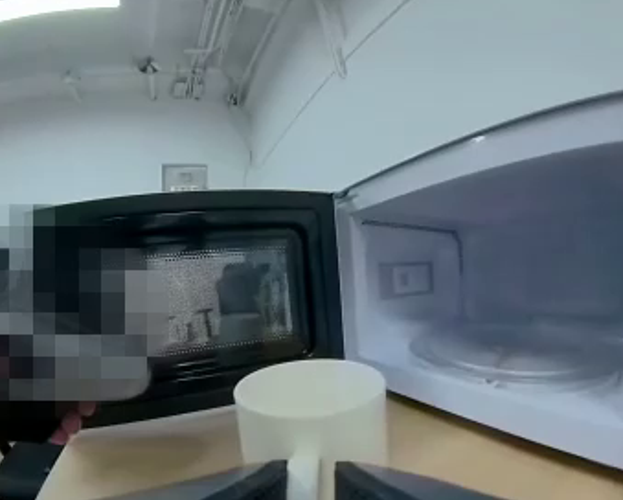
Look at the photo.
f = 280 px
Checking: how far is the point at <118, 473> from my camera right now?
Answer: 15.3 cm.
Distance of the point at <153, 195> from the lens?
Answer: The camera is 26.5 cm from the point at <153, 195>.
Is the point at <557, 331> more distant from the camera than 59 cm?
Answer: no
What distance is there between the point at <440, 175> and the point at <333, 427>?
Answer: approx 21.6 cm
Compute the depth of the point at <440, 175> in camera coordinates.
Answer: I'd estimate 23.1 cm.
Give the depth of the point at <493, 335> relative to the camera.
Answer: About 33.8 cm.
